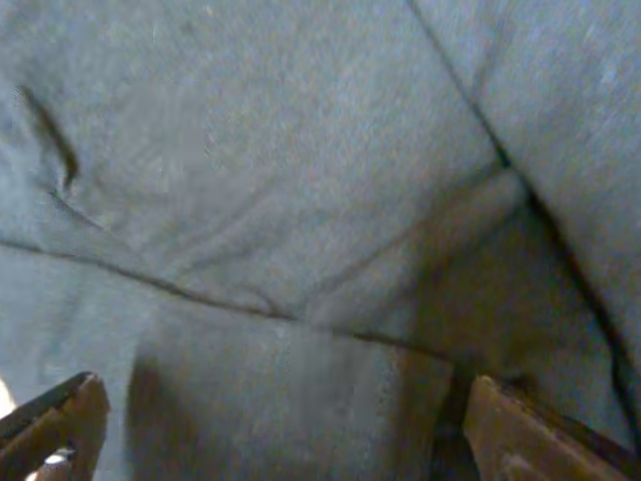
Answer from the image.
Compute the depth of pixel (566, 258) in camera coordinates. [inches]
4.0 in

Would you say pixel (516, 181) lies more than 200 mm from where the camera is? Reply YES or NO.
NO

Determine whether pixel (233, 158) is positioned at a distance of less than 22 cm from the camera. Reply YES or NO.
YES

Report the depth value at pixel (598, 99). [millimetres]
97 mm

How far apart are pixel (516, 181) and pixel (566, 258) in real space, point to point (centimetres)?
2.1 cm

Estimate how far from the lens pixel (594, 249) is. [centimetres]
9.8 cm

